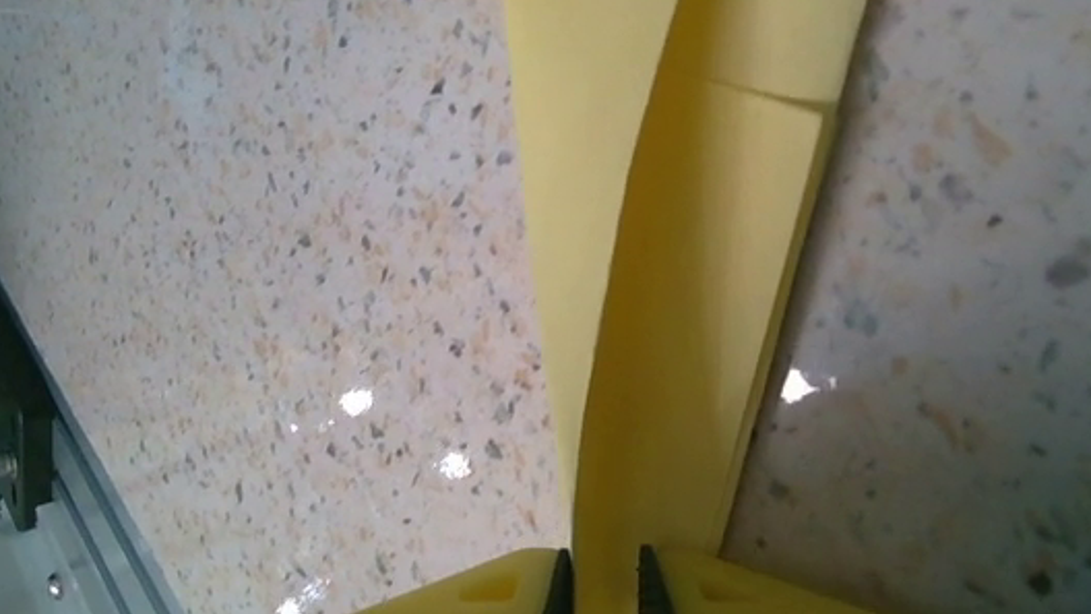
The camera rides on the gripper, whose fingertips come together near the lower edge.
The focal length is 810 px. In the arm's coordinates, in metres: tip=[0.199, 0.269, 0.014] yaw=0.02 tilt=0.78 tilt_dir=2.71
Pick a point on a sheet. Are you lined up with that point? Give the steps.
Sheet: at (674, 300)
Spot straight below the gripper: (635, 571)
Gap right in the image ≈ 0.005 m
Gap up in the image ≈ 0.034 m
Image right, in the arm's axes = (cos(yaw), sin(yaw)) = (cos(0.02), sin(0.02)) = (1.000, 0.020)
Image up, in the arm's axes = (-sin(yaw), cos(yaw)) = (-0.020, 1.000)
Move = gap right × image right + gap up × image up = 0.005 × (1.000, 0.020) + 0.034 × (-0.020, 1.000) = (0.004, 0.034) m
Goal = tip + move = (0.199, 0.269) + (0.004, 0.034) = (0.203, 0.303) m
Distance to move = √(0.004² + 0.034²) = 0.034 m
Lined up (within 0.02 m)? 0.034 ≥ 0.02, so no
